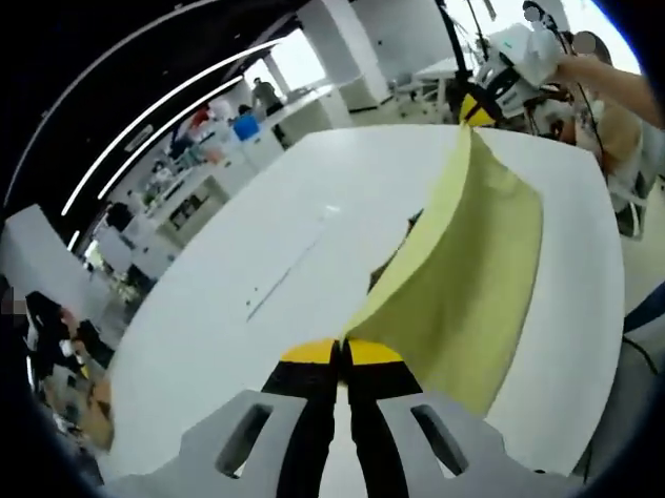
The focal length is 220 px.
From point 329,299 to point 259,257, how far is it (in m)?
0.226

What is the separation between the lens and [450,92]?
1.491 m

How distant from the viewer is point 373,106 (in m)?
3.396

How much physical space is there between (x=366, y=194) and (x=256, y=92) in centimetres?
450.1

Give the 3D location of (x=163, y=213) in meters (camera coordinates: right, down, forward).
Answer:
(-1.834, -0.371, 1.893)

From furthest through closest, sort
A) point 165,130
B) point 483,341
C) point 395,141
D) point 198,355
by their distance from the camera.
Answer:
point 165,130 > point 395,141 > point 198,355 > point 483,341

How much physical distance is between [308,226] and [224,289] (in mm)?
242

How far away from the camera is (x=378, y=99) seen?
131.40 inches

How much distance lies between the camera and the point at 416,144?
1.744 feet

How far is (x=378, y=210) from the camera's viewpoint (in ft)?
1.366

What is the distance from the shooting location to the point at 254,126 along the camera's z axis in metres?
2.132

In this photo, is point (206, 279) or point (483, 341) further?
point (206, 279)

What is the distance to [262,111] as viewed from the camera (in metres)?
3.679

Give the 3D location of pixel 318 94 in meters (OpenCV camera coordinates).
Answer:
(-0.220, -2.198, 2.619)

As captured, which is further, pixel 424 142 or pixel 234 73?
pixel 234 73

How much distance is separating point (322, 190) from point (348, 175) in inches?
3.08

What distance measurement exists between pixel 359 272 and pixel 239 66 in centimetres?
691.1

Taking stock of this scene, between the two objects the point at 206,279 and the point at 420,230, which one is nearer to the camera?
the point at 420,230

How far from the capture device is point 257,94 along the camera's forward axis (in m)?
3.461

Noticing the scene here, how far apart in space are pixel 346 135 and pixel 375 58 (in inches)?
153.54

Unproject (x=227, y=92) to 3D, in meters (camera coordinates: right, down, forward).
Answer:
(-2.985, -4.349, 4.625)

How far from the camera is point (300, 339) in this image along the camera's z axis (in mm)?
305

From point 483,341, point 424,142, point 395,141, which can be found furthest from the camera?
point 395,141
